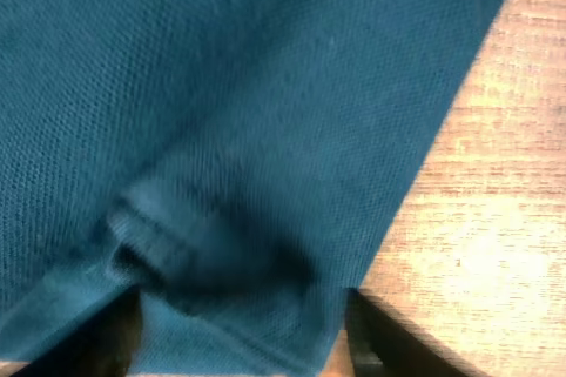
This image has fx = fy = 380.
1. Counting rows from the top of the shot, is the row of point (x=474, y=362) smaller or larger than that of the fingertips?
The row number is larger for point (x=474, y=362).
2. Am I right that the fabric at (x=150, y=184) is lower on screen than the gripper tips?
No.
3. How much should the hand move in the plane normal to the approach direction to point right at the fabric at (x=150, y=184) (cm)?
Shift 2.5 cm to the left and 2.3 cm up.
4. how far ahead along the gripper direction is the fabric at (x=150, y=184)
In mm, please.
I'd say 19 mm.
